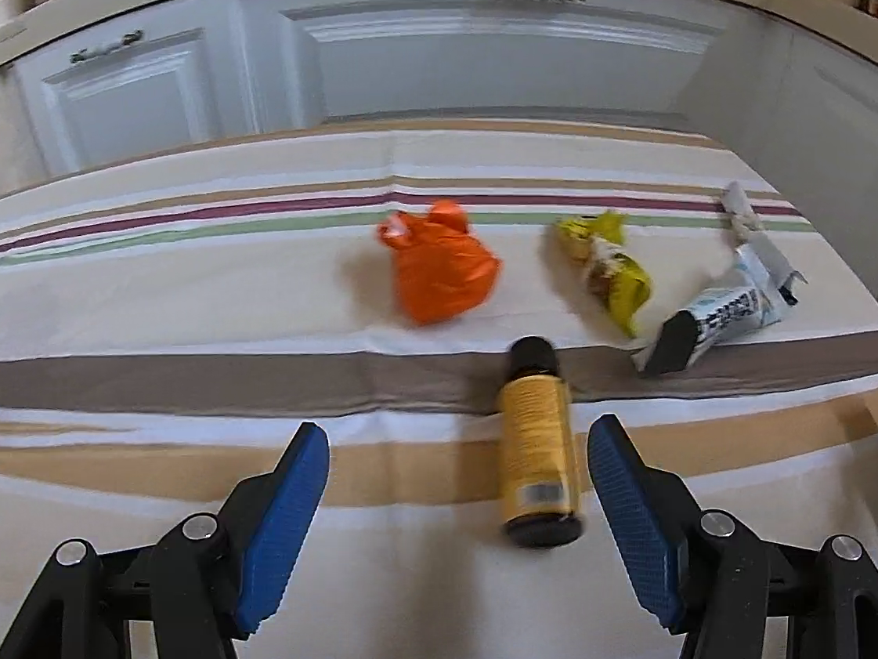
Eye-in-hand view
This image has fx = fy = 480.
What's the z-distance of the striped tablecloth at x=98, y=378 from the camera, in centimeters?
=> 16.9
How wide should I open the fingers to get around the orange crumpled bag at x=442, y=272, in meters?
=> 0.040
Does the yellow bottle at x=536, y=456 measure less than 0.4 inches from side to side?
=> no
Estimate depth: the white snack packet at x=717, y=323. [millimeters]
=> 158
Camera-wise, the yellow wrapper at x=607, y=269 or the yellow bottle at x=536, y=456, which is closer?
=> yellow bottle
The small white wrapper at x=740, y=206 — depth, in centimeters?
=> 26.3
